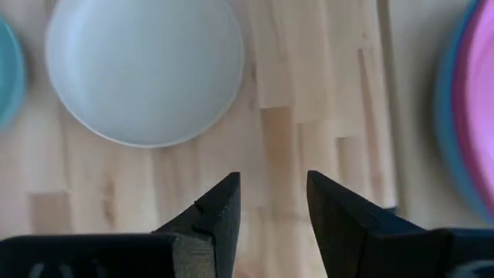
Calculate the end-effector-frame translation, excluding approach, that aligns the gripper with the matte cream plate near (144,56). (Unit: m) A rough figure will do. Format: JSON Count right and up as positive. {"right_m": -0.14, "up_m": 0.04}
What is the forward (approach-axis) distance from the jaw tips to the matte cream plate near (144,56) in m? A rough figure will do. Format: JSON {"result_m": 0.21}
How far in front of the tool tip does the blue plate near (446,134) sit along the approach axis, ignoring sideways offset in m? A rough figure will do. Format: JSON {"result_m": 0.04}
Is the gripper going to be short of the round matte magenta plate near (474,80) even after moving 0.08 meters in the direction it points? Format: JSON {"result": false}
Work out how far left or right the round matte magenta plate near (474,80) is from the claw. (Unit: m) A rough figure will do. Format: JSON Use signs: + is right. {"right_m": 0.11}
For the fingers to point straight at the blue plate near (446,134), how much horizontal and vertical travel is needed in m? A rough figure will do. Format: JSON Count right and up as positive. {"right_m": 0.10, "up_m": 0.01}
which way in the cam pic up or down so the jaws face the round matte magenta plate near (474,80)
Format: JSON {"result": "up"}
